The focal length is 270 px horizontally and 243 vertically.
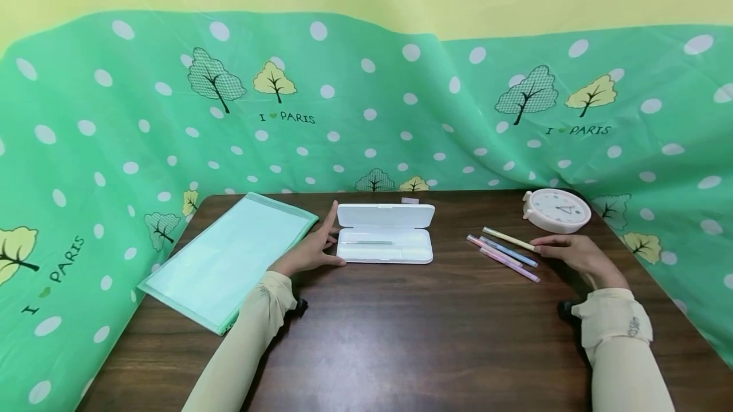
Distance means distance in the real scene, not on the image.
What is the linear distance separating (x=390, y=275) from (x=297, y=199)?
1.095 feet

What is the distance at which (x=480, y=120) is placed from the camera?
50.6cm

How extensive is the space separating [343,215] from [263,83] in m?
0.335

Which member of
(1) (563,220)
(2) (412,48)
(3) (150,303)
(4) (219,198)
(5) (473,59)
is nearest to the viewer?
(2) (412,48)

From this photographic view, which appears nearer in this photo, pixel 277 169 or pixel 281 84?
pixel 281 84

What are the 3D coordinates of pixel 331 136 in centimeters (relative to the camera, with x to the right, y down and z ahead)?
(-5.5, -16.8, 57.2)

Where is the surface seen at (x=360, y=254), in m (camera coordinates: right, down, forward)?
(0.007, 0.113, 0.576)

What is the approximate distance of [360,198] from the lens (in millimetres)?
747

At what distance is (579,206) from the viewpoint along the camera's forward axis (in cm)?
61.5

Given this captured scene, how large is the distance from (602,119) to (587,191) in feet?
0.715

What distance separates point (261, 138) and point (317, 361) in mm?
491

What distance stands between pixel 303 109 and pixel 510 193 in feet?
1.876

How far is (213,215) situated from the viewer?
67.8 centimetres

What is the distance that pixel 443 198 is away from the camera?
68.7 cm

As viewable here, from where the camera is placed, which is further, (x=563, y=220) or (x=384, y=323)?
(x=563, y=220)

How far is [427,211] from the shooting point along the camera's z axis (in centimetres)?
57.2

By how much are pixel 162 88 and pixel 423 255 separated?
620 millimetres

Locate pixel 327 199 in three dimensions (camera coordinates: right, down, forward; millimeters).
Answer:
(-80, -22, 729)

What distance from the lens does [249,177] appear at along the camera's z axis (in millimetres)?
688

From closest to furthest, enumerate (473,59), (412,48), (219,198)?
1. (412,48)
2. (473,59)
3. (219,198)

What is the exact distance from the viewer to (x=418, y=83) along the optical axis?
0.442 metres

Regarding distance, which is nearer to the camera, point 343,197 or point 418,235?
point 418,235

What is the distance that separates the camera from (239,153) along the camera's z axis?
626 millimetres
